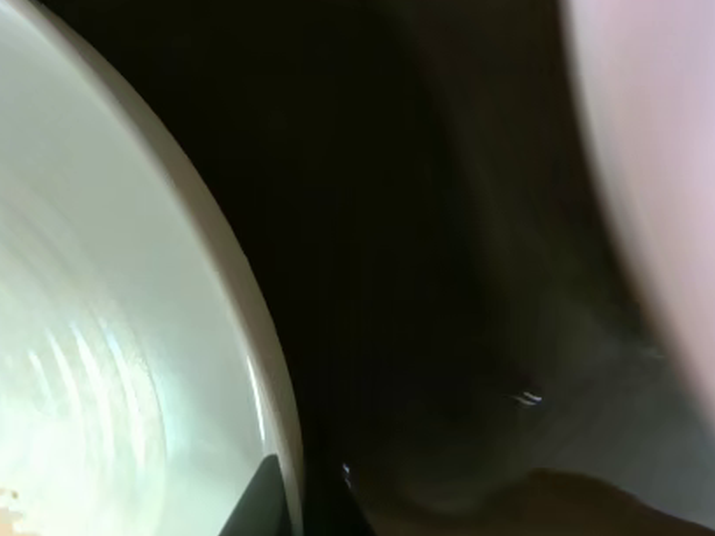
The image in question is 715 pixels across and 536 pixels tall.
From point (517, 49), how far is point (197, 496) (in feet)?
0.339

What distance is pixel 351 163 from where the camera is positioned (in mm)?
87

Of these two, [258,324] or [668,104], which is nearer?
[668,104]

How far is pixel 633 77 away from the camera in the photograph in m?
0.073

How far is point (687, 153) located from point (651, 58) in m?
0.012

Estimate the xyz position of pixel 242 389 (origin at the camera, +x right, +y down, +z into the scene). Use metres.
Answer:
(-0.022, 0.023, 0.105)

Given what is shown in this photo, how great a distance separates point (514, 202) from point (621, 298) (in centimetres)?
1.9

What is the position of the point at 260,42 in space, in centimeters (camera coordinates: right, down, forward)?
(-1.5, -3.4, 8.5)

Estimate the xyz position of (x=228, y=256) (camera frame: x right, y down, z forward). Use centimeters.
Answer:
(-2.3, -0.2, 9.9)

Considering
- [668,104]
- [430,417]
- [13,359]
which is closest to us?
[668,104]

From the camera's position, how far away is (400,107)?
0.270 ft

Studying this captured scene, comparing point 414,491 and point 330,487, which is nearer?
point 330,487

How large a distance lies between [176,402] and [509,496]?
65 mm

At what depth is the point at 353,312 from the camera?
94 millimetres

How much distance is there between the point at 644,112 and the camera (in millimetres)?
74

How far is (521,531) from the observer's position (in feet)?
0.316

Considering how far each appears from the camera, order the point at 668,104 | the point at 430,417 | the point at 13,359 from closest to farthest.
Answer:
the point at 668,104 < the point at 430,417 < the point at 13,359

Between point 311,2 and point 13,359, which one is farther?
point 13,359

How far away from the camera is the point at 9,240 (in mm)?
114

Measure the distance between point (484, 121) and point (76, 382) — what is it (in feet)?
0.331

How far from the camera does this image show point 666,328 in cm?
8.1

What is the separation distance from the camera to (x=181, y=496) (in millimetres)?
119

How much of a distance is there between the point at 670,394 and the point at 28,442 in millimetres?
135
